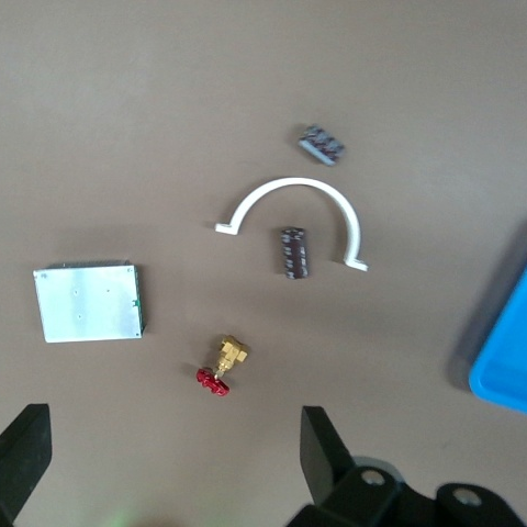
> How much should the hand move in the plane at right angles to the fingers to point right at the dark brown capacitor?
right by 12.3 centimeters, then up by 7.0 centimeters
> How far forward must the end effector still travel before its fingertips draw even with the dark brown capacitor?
37.8 centimeters
